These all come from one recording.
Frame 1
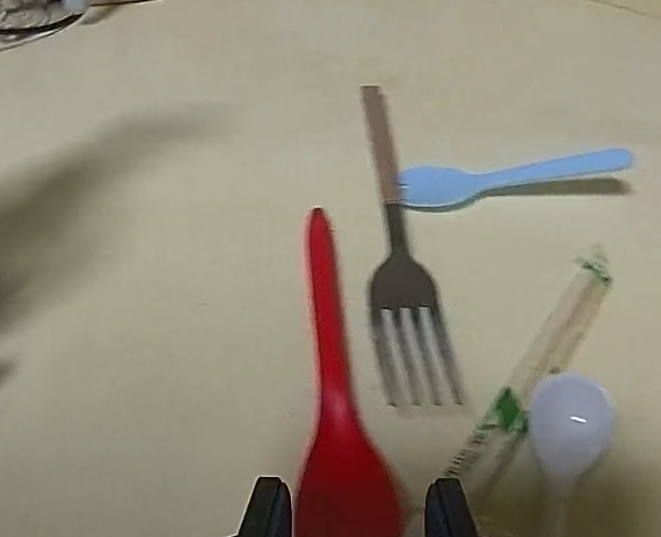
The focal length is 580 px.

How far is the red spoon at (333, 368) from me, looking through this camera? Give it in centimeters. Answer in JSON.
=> {"estimate_cm": 16.7}
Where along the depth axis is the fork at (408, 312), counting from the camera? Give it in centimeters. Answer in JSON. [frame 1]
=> {"estimate_cm": 18.6}
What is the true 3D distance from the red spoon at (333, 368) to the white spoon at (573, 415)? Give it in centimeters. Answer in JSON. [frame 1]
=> {"estimate_cm": 7.0}
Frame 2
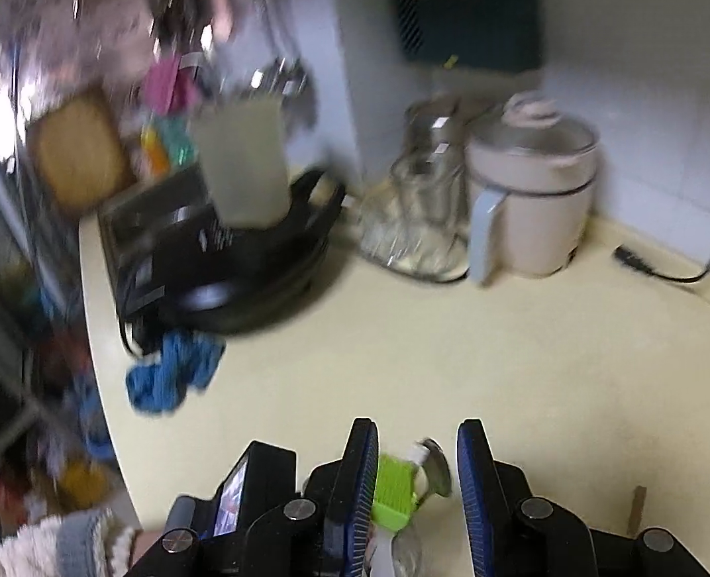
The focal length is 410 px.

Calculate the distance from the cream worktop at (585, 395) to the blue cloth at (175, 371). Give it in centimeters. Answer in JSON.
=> {"estimate_cm": 46.7}
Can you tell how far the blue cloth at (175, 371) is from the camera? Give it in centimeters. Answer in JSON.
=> {"estimate_cm": 45.6}
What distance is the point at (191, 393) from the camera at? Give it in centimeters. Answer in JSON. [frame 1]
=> {"estimate_cm": 16.6}
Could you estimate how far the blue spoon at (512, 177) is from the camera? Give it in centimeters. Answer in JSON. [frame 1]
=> {"estimate_cm": 23.0}
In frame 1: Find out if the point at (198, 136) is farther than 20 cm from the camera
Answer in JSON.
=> {"estimate": true}
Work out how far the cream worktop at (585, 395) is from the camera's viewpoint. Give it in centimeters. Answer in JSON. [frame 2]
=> {"estimate_cm": 36.1}
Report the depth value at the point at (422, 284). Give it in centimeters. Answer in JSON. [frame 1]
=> {"estimate_cm": 19.5}
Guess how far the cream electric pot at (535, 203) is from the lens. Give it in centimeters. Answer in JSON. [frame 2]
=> {"estimate_cm": 43.2}
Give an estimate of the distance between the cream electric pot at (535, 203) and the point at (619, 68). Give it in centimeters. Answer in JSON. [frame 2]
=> {"estimate_cm": 22.5}
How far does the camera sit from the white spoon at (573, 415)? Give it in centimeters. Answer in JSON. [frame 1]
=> {"estimate_cm": 14.3}
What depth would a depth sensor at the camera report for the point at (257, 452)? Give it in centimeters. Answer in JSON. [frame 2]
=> {"estimate_cm": 23.3}
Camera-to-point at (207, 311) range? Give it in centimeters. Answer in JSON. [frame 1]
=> {"estimate_cm": 19.1}
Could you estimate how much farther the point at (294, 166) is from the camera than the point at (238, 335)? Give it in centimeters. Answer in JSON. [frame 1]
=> {"estimate_cm": 7.3}
